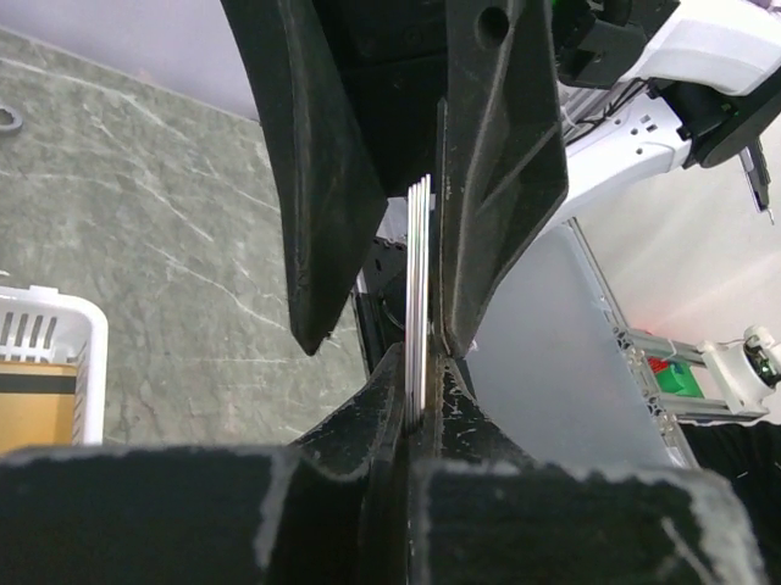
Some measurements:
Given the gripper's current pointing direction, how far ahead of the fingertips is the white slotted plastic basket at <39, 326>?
4.3 inches

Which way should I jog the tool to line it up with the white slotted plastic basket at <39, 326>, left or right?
left

